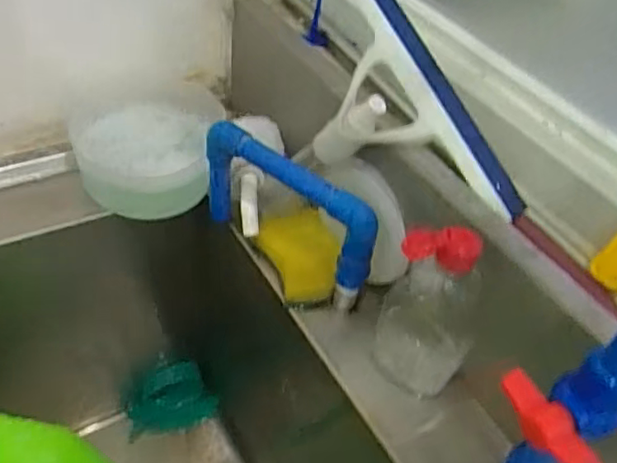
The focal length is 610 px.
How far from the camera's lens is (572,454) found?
12.61 inches

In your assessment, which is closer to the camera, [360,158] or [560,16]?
[360,158]

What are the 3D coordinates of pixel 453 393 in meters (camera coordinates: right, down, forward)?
(0.116, 0.129, 0.492)

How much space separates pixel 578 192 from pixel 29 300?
0.555 metres

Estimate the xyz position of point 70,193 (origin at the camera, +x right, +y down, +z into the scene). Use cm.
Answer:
(-24.1, -3.8, 62.0)

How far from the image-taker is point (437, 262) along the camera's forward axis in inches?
16.75

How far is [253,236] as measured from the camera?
572mm

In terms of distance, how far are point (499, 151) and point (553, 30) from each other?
40.9 centimetres

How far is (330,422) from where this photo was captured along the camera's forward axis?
0.850 metres

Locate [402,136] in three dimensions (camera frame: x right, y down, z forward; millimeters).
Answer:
(72, -73, 471)

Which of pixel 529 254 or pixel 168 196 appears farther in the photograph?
pixel 168 196

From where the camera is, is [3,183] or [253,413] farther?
[253,413]

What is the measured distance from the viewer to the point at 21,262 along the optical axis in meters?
0.597

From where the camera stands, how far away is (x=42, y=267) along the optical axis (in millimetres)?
614

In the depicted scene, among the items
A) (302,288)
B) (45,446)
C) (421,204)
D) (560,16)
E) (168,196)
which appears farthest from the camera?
(560,16)

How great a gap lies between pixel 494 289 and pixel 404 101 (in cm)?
19.5

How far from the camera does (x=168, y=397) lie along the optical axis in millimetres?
863

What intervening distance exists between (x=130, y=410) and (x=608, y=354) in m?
0.694

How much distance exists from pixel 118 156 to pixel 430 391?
35.3 centimetres

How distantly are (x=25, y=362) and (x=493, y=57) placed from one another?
606 mm

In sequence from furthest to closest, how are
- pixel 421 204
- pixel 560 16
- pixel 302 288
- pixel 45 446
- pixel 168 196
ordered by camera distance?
1. pixel 560 16
2. pixel 168 196
3. pixel 302 288
4. pixel 421 204
5. pixel 45 446

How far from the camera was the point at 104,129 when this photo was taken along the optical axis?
63.1 centimetres

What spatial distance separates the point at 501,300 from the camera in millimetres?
452
